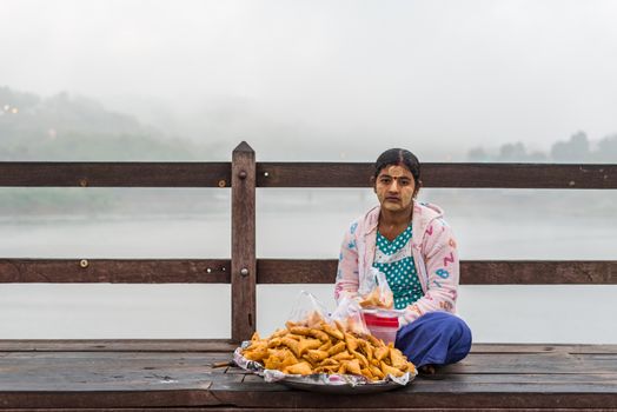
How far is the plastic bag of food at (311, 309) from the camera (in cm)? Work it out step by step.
Edge pixels: (286, 320), (330, 320)
Actual size ~ 18.3 cm
Apparent size = 330 - 286 = 44 px
Focal length ~ 710 px
Distance = focal length * actual size / apparent size = 710 * 18.3 / 44 = 295.3 cm
